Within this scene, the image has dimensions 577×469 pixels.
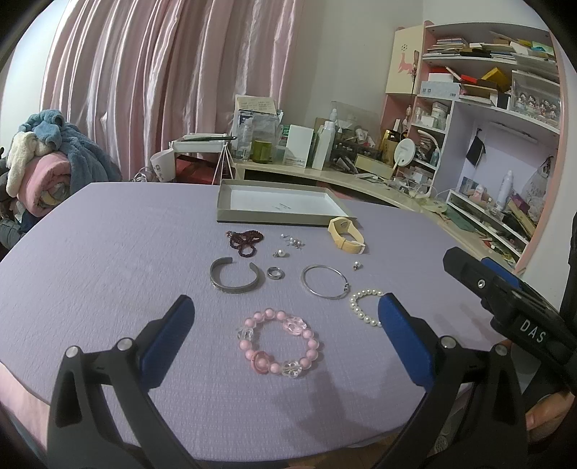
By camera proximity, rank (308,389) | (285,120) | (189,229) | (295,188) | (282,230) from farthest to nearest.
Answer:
(285,120), (295,188), (282,230), (189,229), (308,389)

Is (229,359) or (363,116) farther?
(363,116)

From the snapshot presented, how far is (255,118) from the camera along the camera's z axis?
2.812ft

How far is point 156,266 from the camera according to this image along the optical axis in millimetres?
272

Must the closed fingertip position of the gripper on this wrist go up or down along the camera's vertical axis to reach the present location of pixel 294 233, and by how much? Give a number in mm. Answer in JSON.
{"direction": "up", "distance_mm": 39}

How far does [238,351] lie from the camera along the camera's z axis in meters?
0.196

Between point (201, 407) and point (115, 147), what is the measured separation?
1337 mm

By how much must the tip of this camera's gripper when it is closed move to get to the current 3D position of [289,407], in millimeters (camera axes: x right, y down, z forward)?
(2, 116, 22)

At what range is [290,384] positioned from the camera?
0.174 meters

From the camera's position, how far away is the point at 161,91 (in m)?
0.813

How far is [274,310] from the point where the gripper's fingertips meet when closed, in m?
0.129

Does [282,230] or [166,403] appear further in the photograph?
[282,230]

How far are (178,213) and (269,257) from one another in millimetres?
221

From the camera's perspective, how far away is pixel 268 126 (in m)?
0.883

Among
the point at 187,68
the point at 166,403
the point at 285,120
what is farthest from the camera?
the point at 285,120

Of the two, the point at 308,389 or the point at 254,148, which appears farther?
the point at 254,148

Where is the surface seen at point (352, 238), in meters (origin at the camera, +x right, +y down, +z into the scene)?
(0.134, 0.005, 0.444)

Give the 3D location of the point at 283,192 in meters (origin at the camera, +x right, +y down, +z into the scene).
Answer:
(-0.012, -0.118, 0.597)

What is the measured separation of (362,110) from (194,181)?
1084 mm

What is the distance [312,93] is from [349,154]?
16.98 inches

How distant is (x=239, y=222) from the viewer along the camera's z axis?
0.418 metres

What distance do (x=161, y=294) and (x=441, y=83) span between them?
139.7 cm

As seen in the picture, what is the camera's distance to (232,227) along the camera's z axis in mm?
401

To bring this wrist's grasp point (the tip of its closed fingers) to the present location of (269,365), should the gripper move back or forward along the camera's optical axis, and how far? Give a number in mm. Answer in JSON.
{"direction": "forward", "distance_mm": 52}

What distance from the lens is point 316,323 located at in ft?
0.802

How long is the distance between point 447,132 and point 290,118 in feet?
2.843

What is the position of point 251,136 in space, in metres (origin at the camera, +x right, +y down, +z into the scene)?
(-0.148, -0.412, 0.842)
